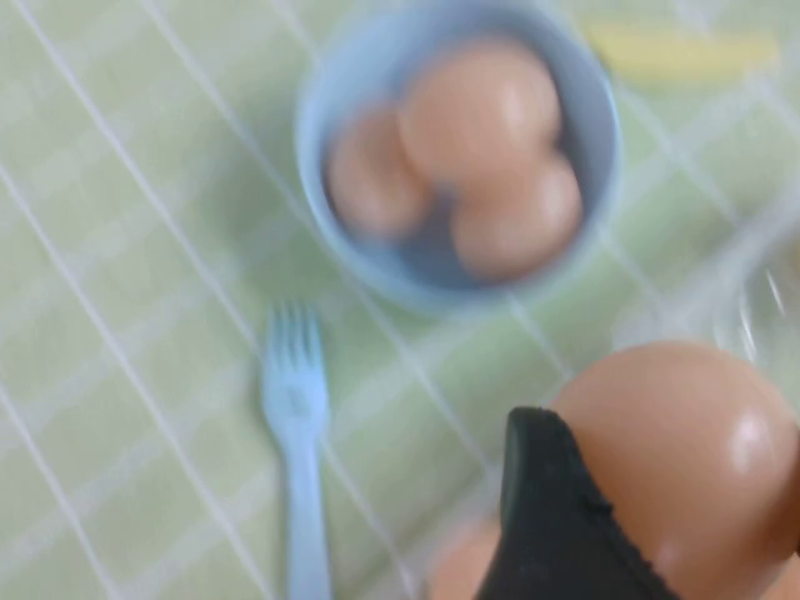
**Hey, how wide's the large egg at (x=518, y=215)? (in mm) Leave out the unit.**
51

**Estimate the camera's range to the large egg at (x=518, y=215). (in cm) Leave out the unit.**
27.7

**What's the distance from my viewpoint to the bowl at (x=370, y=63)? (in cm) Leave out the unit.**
30.2

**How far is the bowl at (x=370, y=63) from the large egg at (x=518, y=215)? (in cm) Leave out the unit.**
8.7

